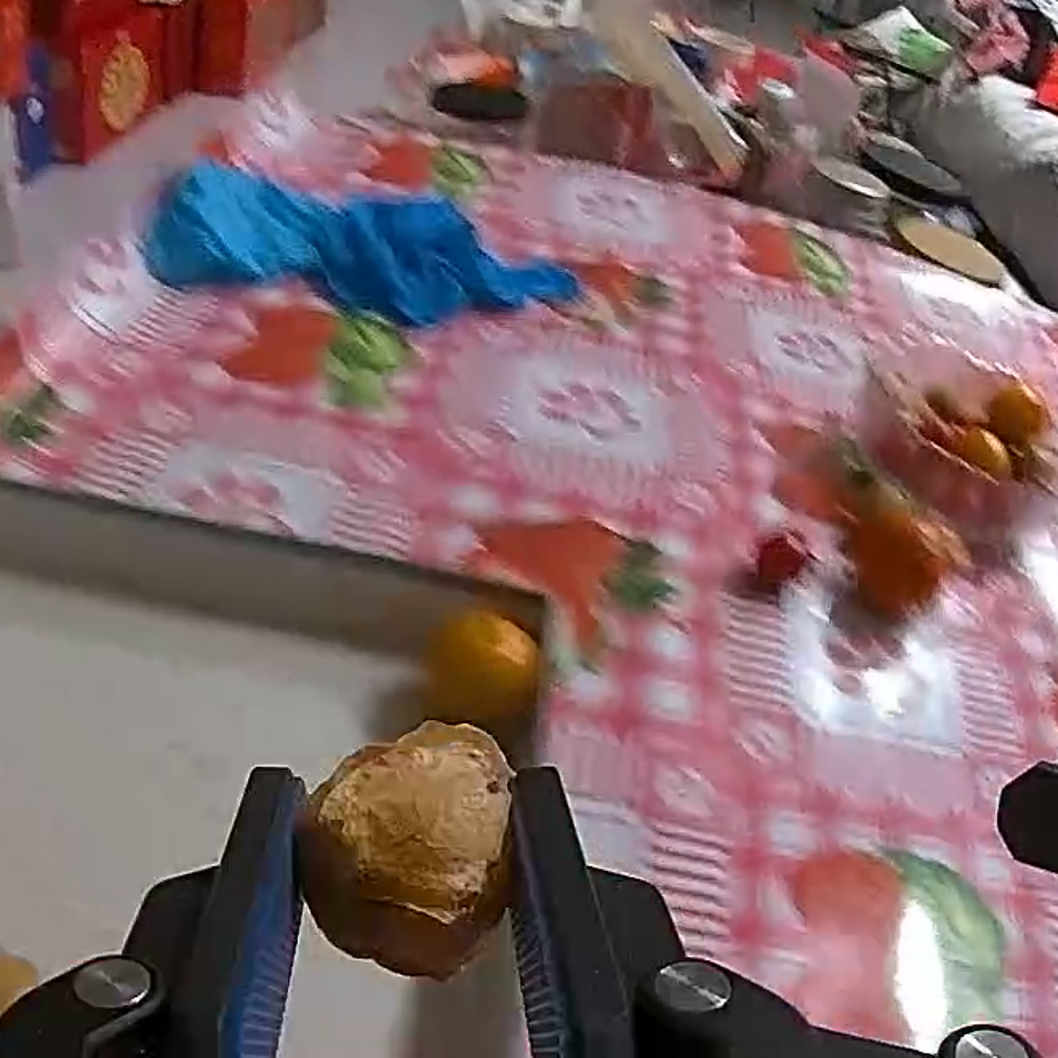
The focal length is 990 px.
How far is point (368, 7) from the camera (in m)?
3.15
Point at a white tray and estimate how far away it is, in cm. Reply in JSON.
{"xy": [79, 732], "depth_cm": 28.3}
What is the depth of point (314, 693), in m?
0.31
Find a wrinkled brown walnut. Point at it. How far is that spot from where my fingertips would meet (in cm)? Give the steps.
Where the fingertips would meet: pixel (403, 801), depth ≈ 13.1 cm
Wrinkled brown walnut: pixel (410, 884), depth ≈ 10.3 cm
Ahead = object depth − fingertip depth = 10.3 − 13.1 = -2.8 cm
Right of the fingertips ≈ 0.1 cm
Down from the fingertips ≈ 0.2 cm
Total distance = √(ahead² + right² + down²) = √((-2.8)² + 0.1² + 0.2²) = 2.8 cm
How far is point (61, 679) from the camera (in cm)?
29.7
